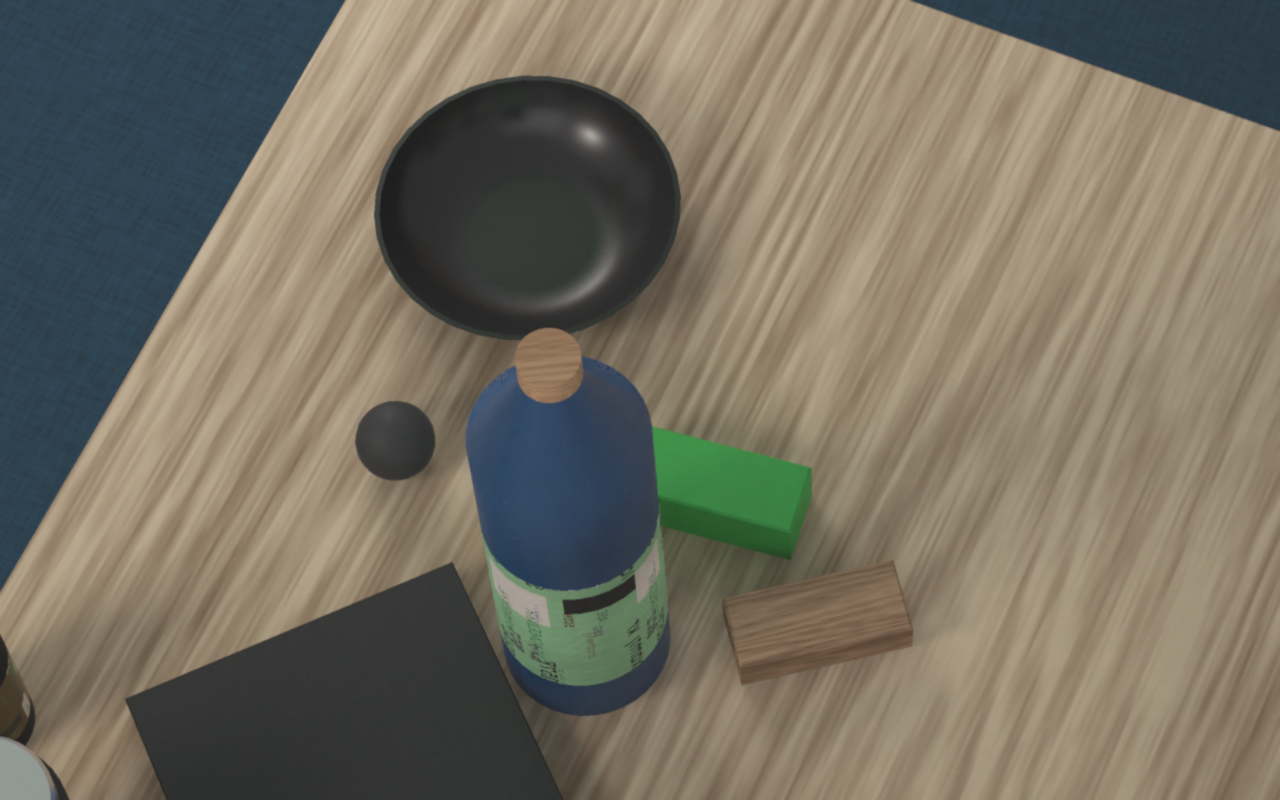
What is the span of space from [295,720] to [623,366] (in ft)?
0.893

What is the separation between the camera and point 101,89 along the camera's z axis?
115.60 inches

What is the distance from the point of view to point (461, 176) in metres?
2.085

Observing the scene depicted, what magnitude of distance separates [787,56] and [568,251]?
0.580 feet

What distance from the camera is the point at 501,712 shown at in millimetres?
1919

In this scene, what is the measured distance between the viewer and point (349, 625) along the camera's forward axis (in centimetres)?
194.6

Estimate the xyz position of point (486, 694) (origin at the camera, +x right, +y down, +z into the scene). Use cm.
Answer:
(-7.9, 15.1, 192.4)

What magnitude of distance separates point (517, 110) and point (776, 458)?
0.268 metres

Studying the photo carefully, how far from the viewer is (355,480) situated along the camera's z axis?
2009mm

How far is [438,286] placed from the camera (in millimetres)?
2047

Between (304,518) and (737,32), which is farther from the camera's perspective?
(737,32)

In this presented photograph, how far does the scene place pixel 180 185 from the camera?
2.892m

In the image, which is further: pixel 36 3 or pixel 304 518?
pixel 36 3

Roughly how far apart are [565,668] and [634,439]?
19.3 cm

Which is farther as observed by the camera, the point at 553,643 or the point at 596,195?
the point at 596,195

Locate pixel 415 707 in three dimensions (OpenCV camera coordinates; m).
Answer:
(-0.115, 0.158, 1.923)

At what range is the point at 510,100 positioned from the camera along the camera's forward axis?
208.5cm

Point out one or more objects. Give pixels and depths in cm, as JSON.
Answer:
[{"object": "bowl", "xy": [527, 207], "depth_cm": 207.9}]
